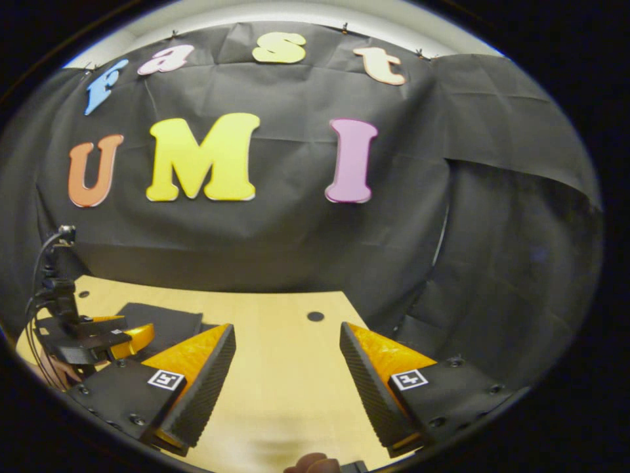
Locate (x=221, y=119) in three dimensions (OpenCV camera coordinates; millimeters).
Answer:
(-265, -404, 493)

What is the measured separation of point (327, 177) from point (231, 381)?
0.649 m

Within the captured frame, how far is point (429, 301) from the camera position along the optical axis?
779 mm

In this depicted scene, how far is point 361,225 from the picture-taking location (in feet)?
2.238

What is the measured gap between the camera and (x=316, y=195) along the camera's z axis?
615mm

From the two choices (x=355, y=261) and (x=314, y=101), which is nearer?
(x=314, y=101)

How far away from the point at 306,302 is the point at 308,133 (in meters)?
0.614

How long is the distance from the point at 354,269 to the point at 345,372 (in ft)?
1.366

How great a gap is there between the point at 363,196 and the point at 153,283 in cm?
80.9

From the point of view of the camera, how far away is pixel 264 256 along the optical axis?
65.2 centimetres

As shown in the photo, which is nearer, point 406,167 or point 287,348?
point 287,348

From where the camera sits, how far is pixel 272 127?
1.754 feet

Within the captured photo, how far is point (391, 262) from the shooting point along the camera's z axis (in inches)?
29.43

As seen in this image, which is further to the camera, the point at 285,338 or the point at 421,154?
the point at 421,154

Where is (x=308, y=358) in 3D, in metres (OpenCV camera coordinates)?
(-0.005, 0.332, 0.429)

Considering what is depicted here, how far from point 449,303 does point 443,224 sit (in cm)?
36.1

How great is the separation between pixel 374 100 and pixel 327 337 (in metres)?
0.851

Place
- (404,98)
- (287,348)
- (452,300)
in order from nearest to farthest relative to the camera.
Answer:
(287,348), (404,98), (452,300)

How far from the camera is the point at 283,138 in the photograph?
0.552m

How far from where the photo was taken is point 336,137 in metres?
0.573

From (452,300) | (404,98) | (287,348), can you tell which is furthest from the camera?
(452,300)

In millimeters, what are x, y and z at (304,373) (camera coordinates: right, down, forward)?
(-11, 347, 378)

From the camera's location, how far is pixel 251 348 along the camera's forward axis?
0.435 metres
